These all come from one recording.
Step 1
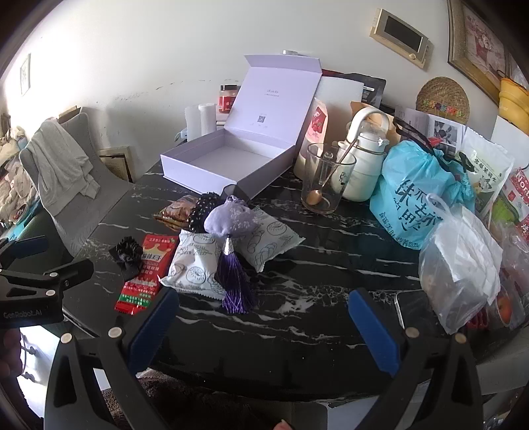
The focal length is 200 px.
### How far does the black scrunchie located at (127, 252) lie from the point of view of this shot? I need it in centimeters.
roughly 25.5 cm

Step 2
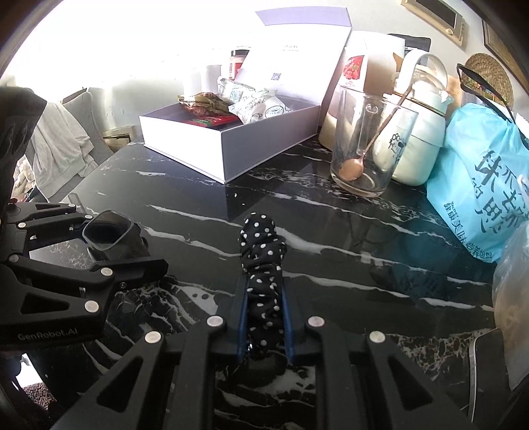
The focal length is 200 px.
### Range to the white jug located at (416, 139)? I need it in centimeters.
roughly 18.1 cm

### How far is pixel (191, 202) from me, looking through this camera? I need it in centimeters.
roughly 19.4 cm

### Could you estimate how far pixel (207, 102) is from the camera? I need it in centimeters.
roughly 30.2 cm

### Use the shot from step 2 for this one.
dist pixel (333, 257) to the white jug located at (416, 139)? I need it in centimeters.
roughly 19.2 cm

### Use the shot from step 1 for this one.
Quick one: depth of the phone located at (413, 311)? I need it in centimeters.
roughly 22.1 cm

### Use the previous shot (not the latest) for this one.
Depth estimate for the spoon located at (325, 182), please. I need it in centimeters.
roughly 31.7 cm

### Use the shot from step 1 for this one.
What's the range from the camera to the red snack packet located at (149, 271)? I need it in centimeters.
roughly 24.5 cm

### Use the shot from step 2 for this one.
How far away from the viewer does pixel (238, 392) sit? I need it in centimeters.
roughly 8.6 cm

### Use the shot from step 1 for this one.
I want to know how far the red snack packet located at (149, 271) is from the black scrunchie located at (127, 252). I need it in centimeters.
roughly 5.2 cm

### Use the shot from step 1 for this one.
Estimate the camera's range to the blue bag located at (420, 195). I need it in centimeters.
roughly 25.1 cm

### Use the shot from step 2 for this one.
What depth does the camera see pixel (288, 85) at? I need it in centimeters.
roughly 32.0 cm

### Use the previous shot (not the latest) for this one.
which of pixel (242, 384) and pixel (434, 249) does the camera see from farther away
pixel (434, 249)

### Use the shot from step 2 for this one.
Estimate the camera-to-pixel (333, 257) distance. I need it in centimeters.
roughly 15.3 cm

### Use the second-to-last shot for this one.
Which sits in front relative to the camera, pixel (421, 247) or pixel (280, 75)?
pixel (421, 247)

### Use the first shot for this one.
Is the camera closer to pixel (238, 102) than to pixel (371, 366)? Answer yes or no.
no

